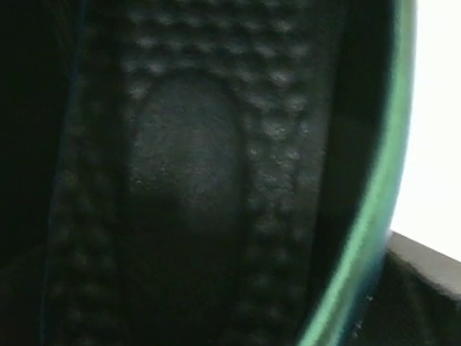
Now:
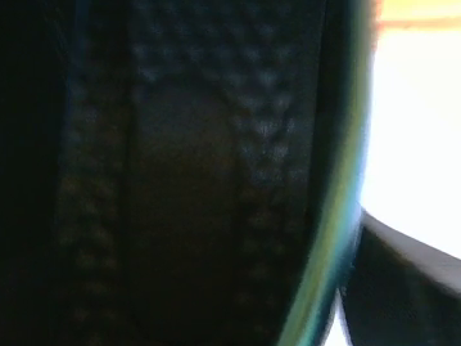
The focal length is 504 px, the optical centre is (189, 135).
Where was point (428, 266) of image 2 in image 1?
on the gripper
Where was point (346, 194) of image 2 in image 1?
moved
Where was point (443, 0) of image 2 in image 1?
out of view
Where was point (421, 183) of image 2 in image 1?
out of view
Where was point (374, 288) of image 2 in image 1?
on the gripper
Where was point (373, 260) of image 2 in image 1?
on the gripper
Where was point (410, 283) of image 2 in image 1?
on the gripper
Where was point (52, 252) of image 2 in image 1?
moved
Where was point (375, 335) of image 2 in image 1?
on the gripper
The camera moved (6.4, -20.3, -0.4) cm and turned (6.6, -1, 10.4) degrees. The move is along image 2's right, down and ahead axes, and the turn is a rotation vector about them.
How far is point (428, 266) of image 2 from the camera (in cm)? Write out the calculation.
Match in image 1: it moves with the camera, so can't triangulate
Depth by eye ≈ 9.0 cm
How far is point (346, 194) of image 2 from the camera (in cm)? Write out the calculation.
Match in image 1: it moved, so can't triangulate
Depth by eye ≈ 9.2 cm
